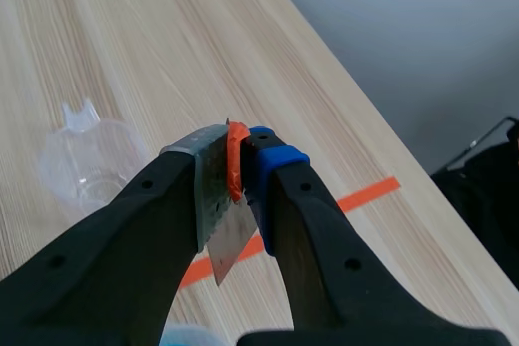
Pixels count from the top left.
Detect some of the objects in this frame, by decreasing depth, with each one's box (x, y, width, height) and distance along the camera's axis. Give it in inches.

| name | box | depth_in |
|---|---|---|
| clear plastic cup | [39, 99, 110, 115] | 16.8 |
| orange tape strip | [180, 177, 220, 112] | 16.5 |

